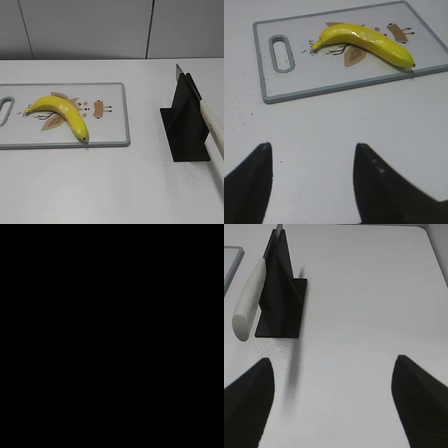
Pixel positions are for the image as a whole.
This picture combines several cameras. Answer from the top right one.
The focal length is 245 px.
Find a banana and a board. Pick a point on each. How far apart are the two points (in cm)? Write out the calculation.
Banana: pixel (367, 39), depth: about 43.9 cm
Board: pixel (297, 83), depth: about 41.7 cm
Difference in the image plane: about 14.8 cm
Depth difference = 43.9 - 41.7 = 2.2 cm
Distance = sqrt(difference in the image plane^2 + depth difference^2) = sqrt(14.8^2 + 2.2^2) = 15.0 cm
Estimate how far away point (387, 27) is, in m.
0.502
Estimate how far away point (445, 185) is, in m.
0.311
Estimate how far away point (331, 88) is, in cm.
40.7
